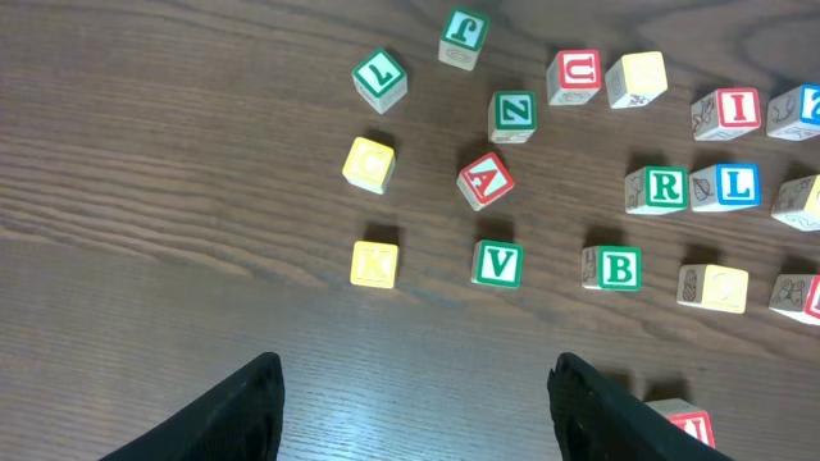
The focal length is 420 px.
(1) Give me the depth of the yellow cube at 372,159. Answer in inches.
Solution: It's about 11.7 in away.
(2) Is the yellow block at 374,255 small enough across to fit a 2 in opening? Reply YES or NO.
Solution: YES
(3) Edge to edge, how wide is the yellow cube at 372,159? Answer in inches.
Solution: Somewhere near 1.3 in.
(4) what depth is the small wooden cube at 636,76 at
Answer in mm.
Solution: It's 302 mm away.
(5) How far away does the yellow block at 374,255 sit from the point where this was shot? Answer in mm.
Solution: Estimated at 290 mm.
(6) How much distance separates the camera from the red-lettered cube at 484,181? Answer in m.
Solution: 0.295 m from the camera.
